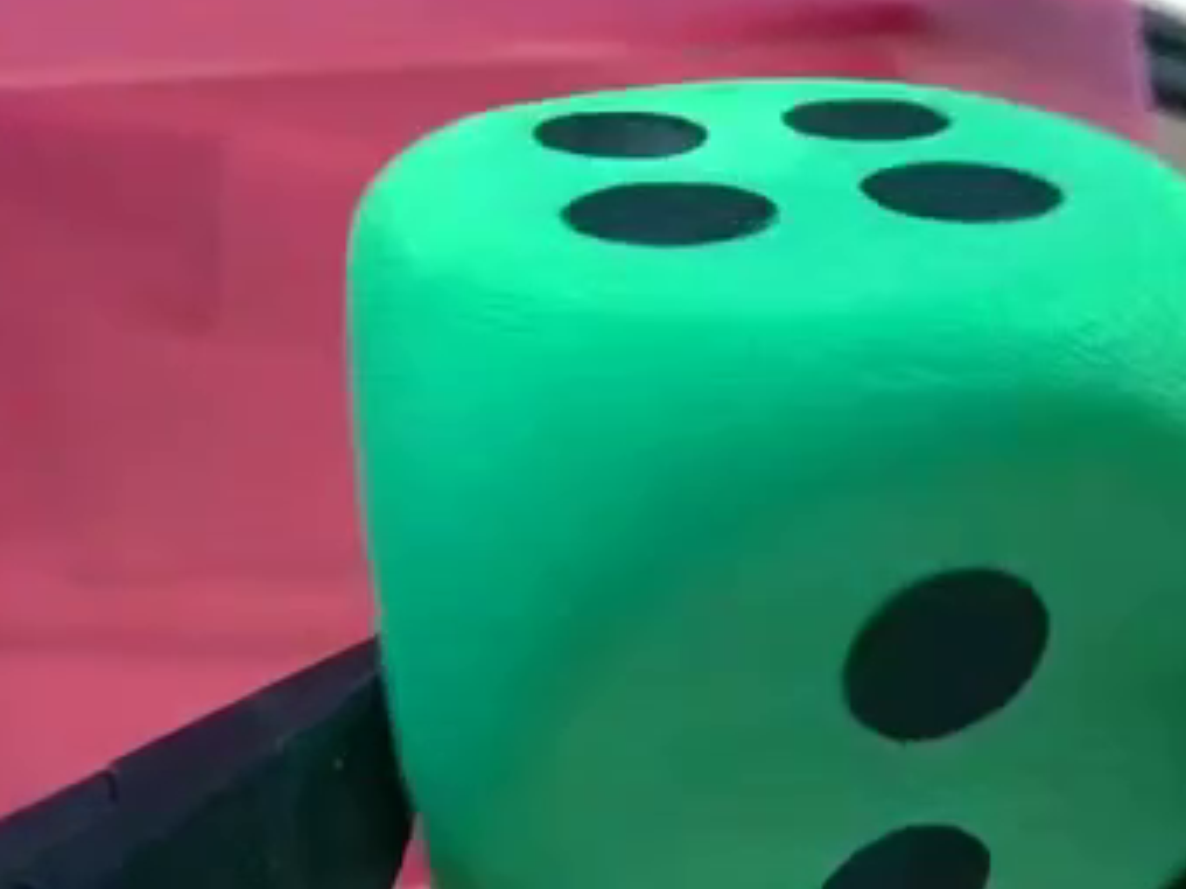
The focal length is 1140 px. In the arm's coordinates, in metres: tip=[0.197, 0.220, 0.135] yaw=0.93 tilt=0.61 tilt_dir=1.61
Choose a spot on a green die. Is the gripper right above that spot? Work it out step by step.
Green die: pixel (844, 516)
Going straight down, the gripper lands at: (852, 670)
Error right in the image: about -0.021 m
Error up in the image: about 0.016 m
Image right, in the arm's axes = (cos(yaw), sin(yaw)) = (cos(0.93), sin(0.93)) = (0.598, 0.802)
Image up, in the arm's axes = (-sin(yaw), cos(yaw)) = (-0.802, 0.598)
Move = error right * image right + error up * image up = -0.021 * (0.598, 0.802) + 0.016 * (-0.802, 0.598) = (-0.025, -0.007) m
Goal = tip + move = (0.197, 0.220) + (-0.025, -0.007) = (0.172, 0.213) m
Length of the move = sqrt((-0.025)^2 + (-0.007)^2) = 0.026 m
Lined up (within 0.02 m)? 0.026 >= 0.02, so no
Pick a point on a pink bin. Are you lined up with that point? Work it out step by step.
Pink bin: pixel (26, 78)
Going straight down, the gripper lands at: (852, 670)
Error right in the image: about -0.080 m
Error up in the image: about 0.092 m
Image right, in the arm's axes = (cos(yaw), sin(yaw)) = (cos(0.93), sin(0.93)) = (0.598, 0.802)
Image up, in the arm's axes = (-sin(yaw), cos(yaw)) = (-0.802, 0.598)
Move = error right * image right + error up * image up = -0.080 * (0.598, 0.802) + 0.092 * (-0.802, 0.598) = (-0.122, -0.009) m
Goal = tip + move = (0.197, 0.220) + (-0.122, -0.009) = (0.075, 0.211) m
Length of the move = sqrt((-0.122)^2 + (-0.009)^2) = 0.122 m
Lined up (within 0.02 m)? 0.122 >= 0.02, so no
